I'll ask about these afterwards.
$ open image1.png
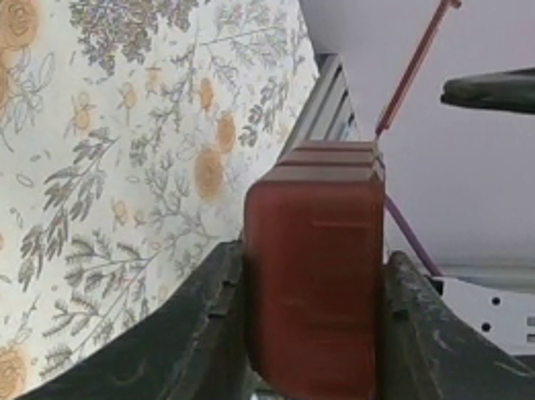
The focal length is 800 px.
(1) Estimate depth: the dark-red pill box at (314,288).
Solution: 13.0 centimetres.
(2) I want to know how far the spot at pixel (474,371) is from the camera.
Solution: 8.7 centimetres.
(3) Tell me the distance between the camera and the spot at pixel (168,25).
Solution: 51.9 centimetres.
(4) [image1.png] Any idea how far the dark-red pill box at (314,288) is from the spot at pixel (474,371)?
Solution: 4.6 centimetres.
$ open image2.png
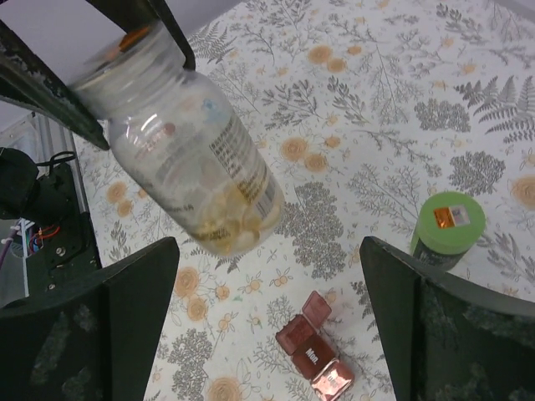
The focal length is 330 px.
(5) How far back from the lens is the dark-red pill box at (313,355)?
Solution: 33.2 centimetres.
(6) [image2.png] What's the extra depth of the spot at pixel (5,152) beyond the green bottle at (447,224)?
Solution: 16.6 centimetres.
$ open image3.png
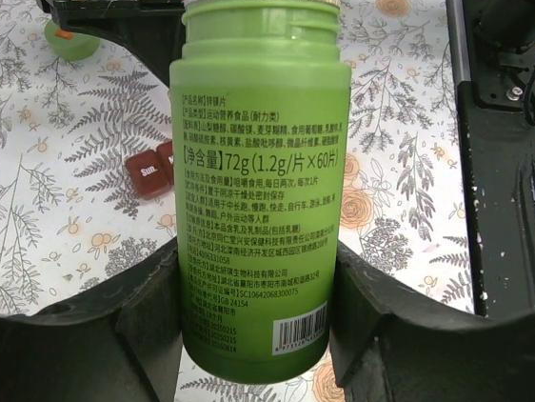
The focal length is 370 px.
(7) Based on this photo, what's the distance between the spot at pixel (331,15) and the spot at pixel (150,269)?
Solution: 8.1 centimetres.
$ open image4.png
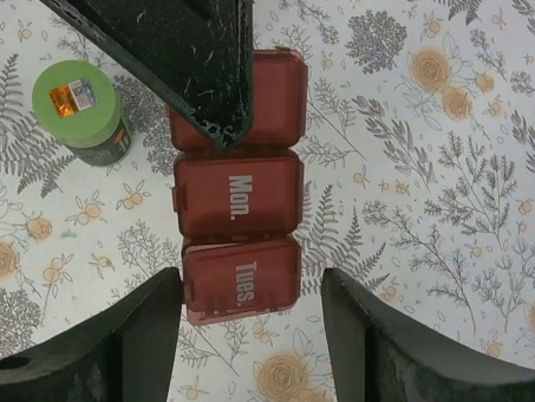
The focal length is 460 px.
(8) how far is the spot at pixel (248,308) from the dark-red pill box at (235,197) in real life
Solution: 4.1 centimetres.
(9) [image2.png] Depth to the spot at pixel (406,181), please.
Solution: 40.5 centimetres.
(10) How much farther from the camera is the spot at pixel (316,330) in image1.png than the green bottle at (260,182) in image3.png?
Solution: 4.3 centimetres.
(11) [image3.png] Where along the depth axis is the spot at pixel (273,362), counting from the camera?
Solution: 10.4 centimetres.
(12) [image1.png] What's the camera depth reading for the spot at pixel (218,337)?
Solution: 10.0 centimetres.
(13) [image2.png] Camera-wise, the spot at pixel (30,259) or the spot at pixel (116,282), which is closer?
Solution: The spot at pixel (116,282).
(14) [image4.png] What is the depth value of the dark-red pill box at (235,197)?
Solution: 14.3 centimetres.
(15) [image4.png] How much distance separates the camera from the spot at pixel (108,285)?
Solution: 37.4 centimetres.
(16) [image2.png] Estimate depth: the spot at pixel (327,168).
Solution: 44.5 centimetres.
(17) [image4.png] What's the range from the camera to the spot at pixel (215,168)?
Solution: 13.9 centimetres.
